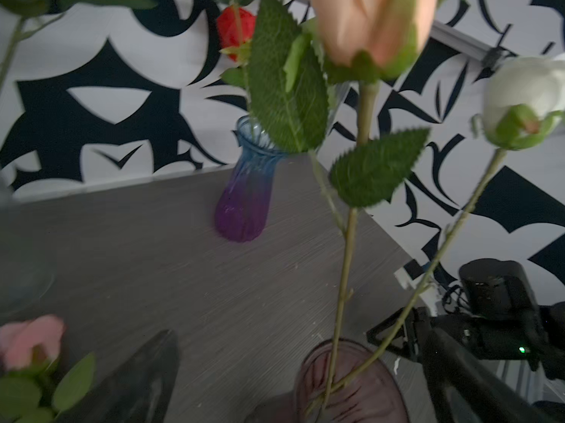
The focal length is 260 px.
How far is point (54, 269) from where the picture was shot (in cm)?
39.9

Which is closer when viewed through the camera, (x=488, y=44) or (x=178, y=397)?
(x=178, y=397)

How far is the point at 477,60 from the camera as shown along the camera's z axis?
53.2 cm

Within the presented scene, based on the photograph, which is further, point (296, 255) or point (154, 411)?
point (296, 255)

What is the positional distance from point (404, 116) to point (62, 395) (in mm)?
807

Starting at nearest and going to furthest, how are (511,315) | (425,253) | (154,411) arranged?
(154,411) → (511,315) → (425,253)

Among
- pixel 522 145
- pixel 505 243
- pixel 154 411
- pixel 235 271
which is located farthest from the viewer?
pixel 505 243

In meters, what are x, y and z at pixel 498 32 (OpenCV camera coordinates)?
(0.455, -0.352, 0.496)

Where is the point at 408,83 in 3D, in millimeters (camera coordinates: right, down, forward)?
(337, -320, 650)

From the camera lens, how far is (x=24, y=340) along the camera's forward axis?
29.8 cm

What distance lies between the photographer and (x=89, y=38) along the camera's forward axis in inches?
15.39

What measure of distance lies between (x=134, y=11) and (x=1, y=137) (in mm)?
269

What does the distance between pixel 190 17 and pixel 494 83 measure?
478 millimetres

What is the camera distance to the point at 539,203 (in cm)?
51.5

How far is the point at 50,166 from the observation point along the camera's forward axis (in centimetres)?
47.2

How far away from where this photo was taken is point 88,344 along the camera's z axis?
0.35 m

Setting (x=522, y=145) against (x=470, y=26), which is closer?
(x=522, y=145)

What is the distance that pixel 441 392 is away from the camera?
8.3 centimetres

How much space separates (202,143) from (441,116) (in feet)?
1.96

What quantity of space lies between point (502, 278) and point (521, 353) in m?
0.09

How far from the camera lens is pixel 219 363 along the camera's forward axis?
0.38 metres

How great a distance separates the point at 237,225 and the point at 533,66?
0.45 metres

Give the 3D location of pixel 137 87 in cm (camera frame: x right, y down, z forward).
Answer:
(-26.2, -21.1, 47.2)
